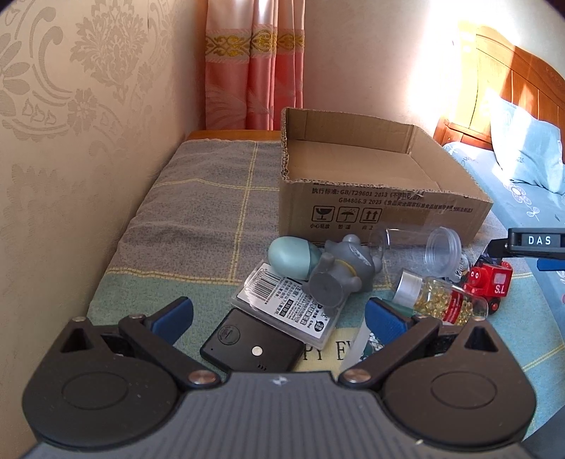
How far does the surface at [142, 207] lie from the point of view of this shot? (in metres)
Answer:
0.305 m
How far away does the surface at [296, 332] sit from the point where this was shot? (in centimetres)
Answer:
19.7 cm
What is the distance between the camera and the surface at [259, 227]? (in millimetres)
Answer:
292 mm
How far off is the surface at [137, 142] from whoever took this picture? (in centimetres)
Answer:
30.7 cm
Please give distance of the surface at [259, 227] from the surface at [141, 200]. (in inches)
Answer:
7.3 in
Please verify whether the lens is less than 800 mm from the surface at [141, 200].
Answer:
Yes
